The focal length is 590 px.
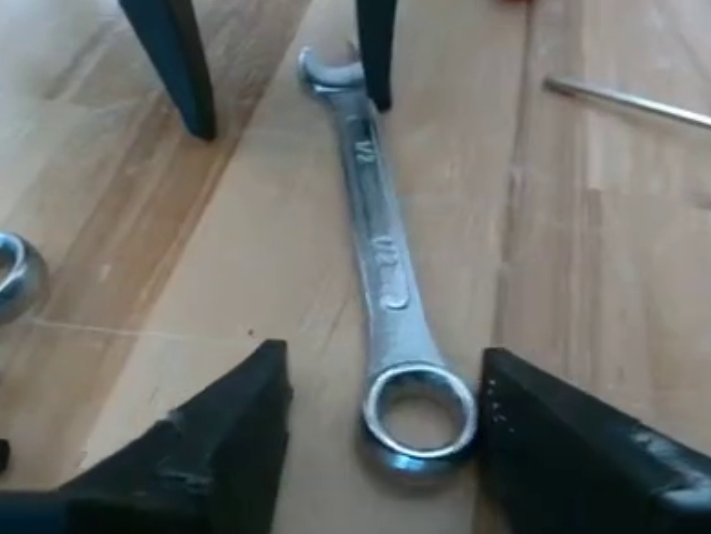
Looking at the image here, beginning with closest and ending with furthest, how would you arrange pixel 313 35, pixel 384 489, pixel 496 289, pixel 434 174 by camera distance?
pixel 384 489 < pixel 496 289 < pixel 434 174 < pixel 313 35

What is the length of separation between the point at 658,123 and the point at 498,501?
112 mm

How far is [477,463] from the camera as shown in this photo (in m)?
0.102

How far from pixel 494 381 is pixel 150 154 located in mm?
90

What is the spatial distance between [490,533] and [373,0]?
4.60 inches

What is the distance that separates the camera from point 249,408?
7.8 cm

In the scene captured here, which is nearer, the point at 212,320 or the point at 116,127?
the point at 212,320

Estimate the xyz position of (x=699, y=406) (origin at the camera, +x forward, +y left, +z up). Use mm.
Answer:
(112, -64, -26)

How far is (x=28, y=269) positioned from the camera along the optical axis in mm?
108

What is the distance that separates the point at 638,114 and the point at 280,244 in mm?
104

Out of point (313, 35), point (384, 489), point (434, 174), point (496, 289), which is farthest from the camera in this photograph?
point (313, 35)

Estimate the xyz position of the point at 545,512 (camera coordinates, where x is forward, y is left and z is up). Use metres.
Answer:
(0.079, -0.025, -0.033)

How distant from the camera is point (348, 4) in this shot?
187 mm

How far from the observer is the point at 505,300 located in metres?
0.121

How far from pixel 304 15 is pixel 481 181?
0.083 metres

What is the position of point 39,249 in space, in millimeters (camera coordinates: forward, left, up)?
(115, 63, 3)

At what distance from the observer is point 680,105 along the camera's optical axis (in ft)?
0.538

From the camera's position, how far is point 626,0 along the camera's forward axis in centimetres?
19.3

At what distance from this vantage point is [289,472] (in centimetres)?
10.0

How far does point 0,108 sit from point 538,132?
13.4cm

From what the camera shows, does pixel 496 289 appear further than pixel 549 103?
No

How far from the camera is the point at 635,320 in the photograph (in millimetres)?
123

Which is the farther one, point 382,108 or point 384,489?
point 382,108
